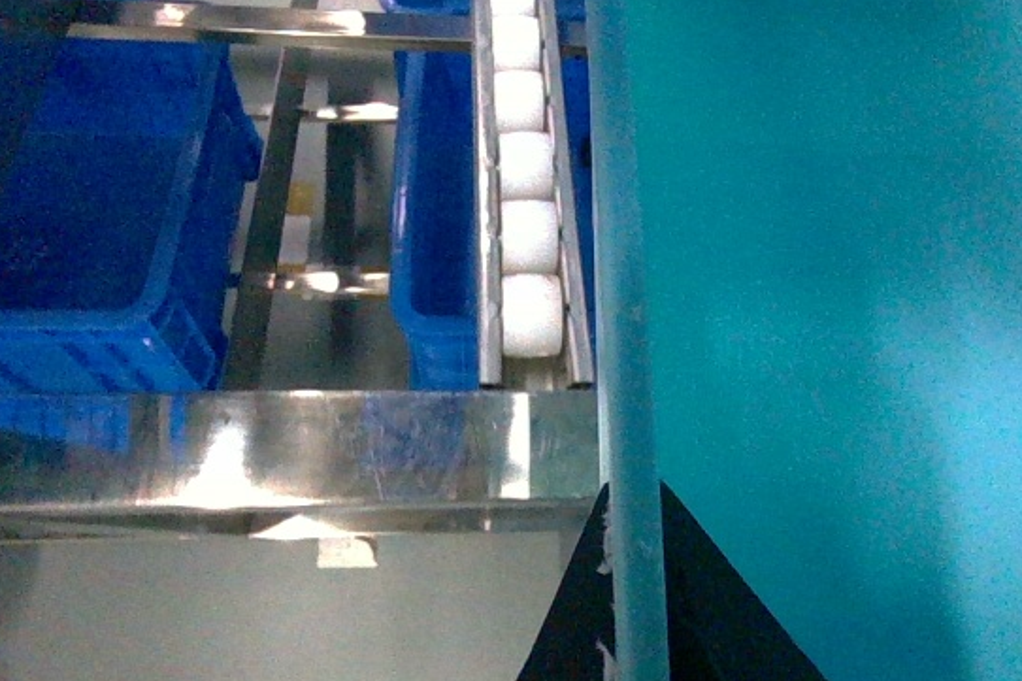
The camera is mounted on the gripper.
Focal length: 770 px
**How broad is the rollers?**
2.2 centimetres

